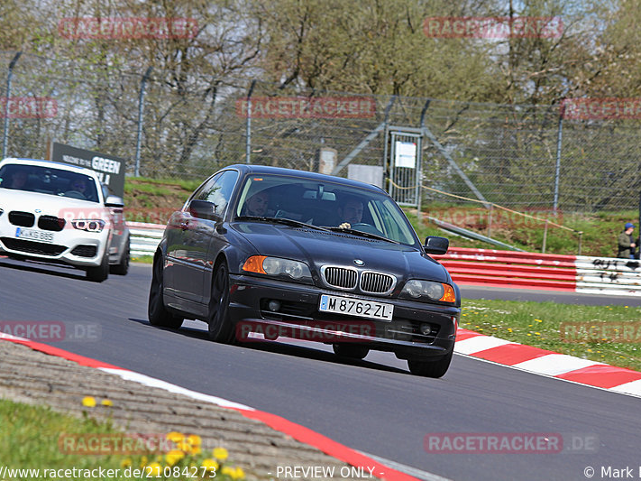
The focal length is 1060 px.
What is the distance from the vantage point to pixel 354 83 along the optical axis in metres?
35.0

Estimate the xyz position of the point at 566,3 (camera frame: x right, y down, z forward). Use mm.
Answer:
(8336, -8030, 35930)

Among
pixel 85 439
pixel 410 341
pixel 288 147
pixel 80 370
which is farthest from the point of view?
pixel 288 147

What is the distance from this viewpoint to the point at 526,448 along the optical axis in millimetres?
5714

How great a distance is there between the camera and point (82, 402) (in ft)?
15.2

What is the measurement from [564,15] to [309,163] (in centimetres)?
1218

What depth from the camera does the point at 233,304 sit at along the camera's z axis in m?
7.79

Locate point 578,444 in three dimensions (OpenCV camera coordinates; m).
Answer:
(1.45, 1.15, 5.99)

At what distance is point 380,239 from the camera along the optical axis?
8849mm

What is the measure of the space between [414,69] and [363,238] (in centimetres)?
2617

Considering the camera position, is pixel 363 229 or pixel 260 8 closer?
pixel 363 229

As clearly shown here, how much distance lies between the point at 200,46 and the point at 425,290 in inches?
1126

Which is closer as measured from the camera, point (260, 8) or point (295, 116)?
point (295, 116)

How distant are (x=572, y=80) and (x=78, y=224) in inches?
1034

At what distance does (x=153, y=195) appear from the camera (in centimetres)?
2912

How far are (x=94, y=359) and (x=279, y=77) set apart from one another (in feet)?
101

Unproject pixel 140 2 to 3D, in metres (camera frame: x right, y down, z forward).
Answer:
(-5.81, -7.68, 34.28)

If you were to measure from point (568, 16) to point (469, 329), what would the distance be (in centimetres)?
2479

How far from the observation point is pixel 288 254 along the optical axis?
25.6 ft

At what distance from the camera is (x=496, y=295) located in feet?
77.3

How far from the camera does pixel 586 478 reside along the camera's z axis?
5115mm

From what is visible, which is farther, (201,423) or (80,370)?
(80,370)

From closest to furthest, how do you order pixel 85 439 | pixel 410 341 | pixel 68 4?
pixel 85 439 → pixel 410 341 → pixel 68 4
